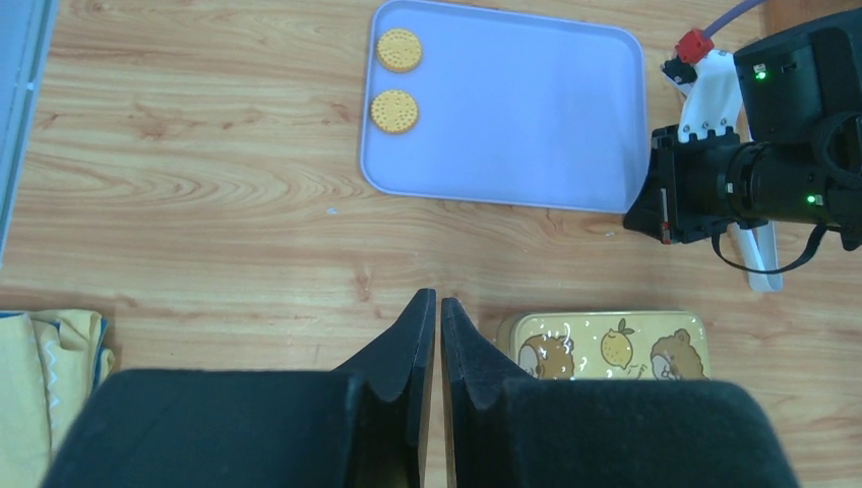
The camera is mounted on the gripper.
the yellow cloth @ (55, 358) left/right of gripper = left
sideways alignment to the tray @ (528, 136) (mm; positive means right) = 91
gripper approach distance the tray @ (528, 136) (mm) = 316
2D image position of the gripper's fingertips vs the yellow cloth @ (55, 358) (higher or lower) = higher
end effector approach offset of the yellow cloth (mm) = 66
